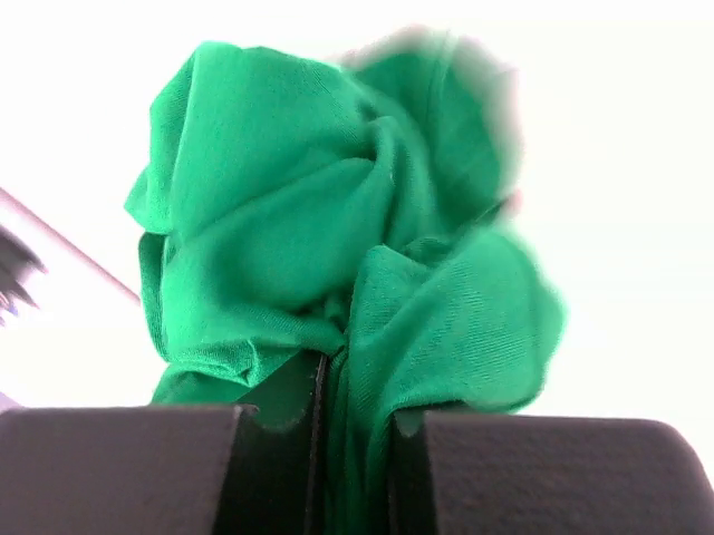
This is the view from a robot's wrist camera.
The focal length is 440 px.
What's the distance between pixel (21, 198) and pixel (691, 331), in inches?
16.9 inches
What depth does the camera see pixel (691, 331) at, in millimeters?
262 millimeters
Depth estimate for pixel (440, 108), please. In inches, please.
7.7 inches
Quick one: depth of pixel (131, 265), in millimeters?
288 millimeters
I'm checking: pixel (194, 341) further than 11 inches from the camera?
no
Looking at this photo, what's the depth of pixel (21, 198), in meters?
0.281 meters
